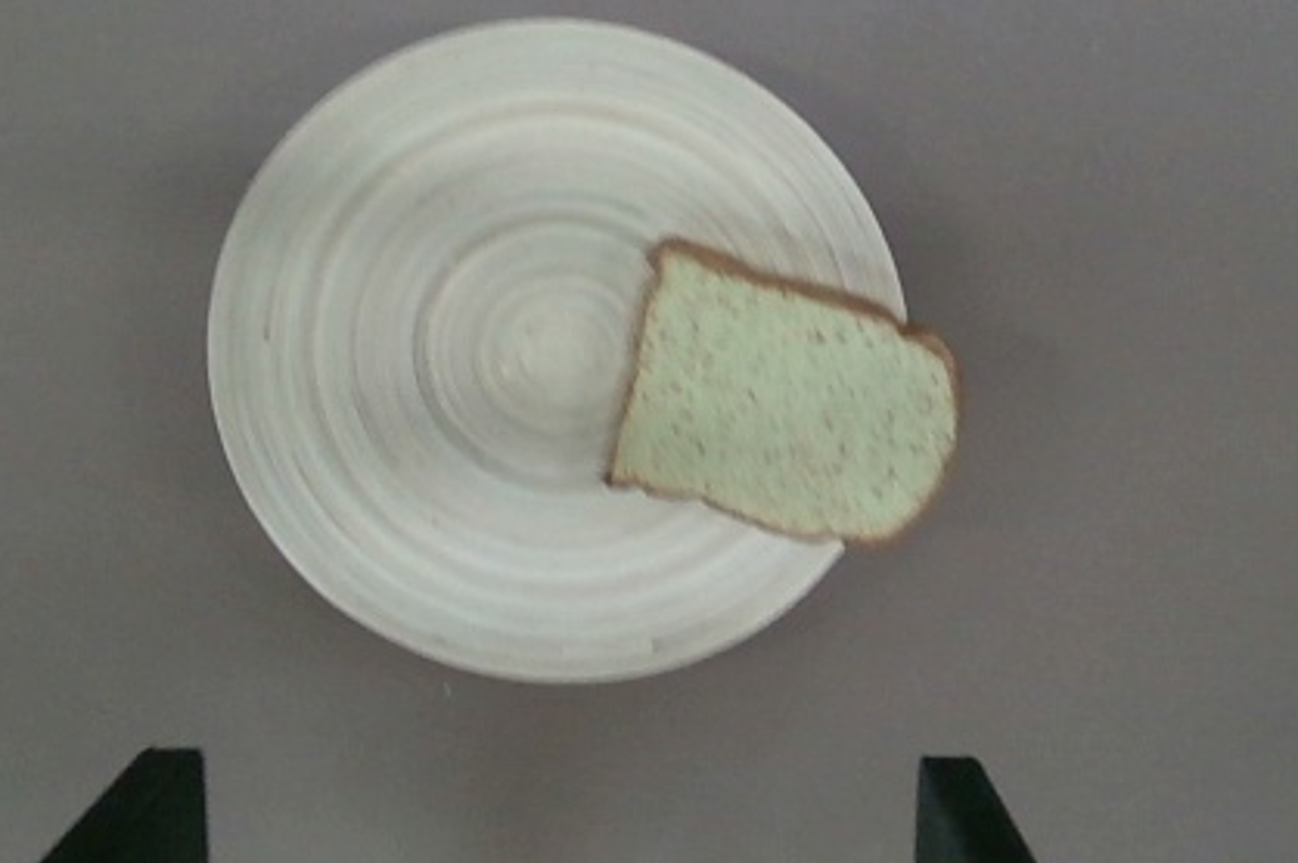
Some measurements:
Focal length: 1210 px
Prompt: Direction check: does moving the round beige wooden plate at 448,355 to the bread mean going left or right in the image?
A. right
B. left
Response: A. right

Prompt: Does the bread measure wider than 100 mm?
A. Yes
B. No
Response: A. Yes

